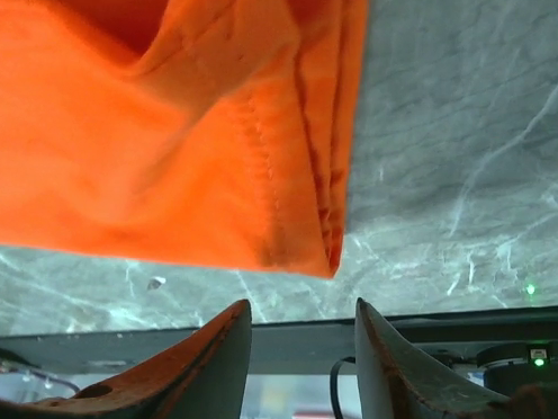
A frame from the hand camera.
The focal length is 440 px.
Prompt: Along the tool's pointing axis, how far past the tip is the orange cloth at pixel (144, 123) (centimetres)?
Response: 1.3 cm.

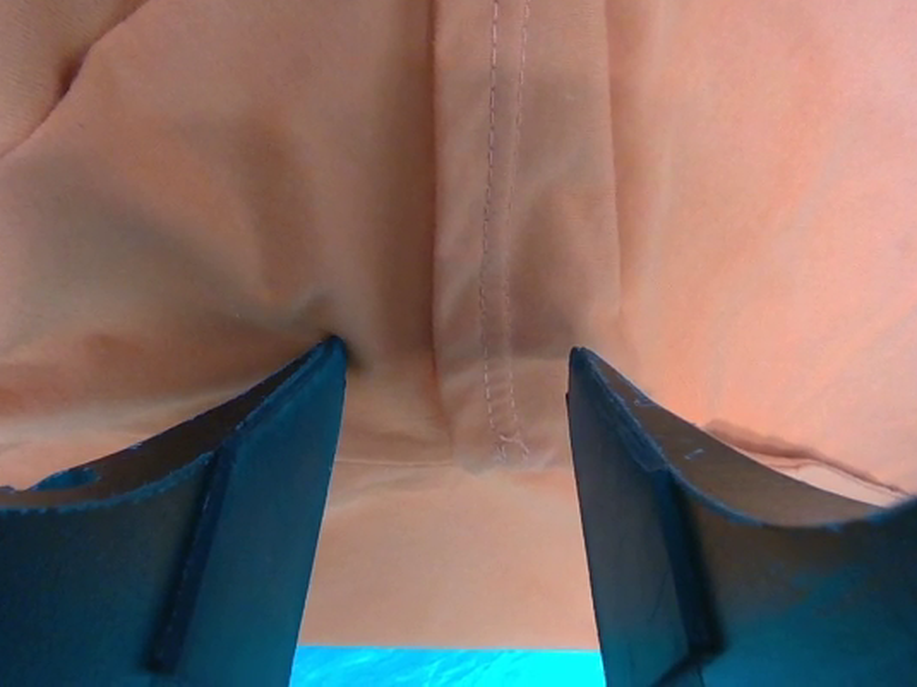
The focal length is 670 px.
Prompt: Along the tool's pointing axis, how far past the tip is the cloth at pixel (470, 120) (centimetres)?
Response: 3.0 cm.

